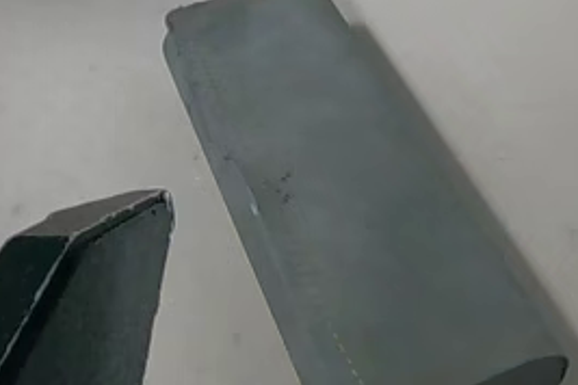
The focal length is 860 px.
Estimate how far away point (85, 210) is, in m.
0.095
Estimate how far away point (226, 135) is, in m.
0.241
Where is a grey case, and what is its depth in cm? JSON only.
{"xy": [412, 325], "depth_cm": 19.7}
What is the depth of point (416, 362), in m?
0.190
